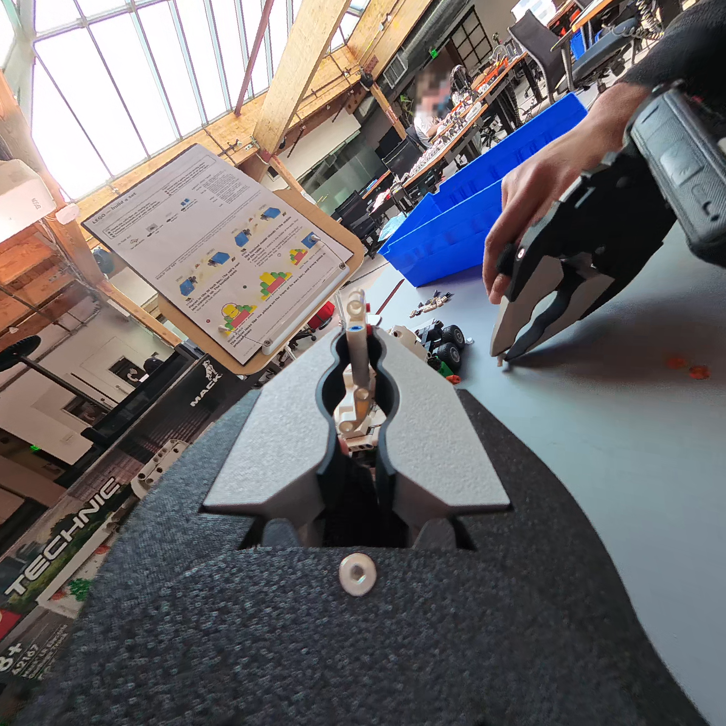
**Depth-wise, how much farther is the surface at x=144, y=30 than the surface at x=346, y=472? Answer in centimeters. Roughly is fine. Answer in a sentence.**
From the viewpoint, the surface at x=144, y=30 is farther than the surface at x=346, y=472 by approximately 462 cm.

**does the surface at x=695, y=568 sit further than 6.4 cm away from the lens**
Yes

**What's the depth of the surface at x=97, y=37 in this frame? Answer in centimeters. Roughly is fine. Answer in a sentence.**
The estimated depth of the surface at x=97, y=37 from the camera is 447 cm.

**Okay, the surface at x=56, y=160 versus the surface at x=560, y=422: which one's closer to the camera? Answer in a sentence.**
Between the surface at x=560, y=422 and the surface at x=56, y=160, the nearer to the camera turns out to be the surface at x=560, y=422.

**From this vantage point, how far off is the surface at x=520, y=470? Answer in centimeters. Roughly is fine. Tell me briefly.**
The surface at x=520, y=470 is at a depth of 7 cm.

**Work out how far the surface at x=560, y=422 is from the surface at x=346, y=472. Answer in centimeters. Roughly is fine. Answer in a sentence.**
distance from the surface at x=560, y=422 to the surface at x=346, y=472 is roughly 16 cm

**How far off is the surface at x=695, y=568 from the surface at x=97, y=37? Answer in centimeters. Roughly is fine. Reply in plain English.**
Straight-line distance, the surface at x=97, y=37 to the surface at x=695, y=568: 767 cm.

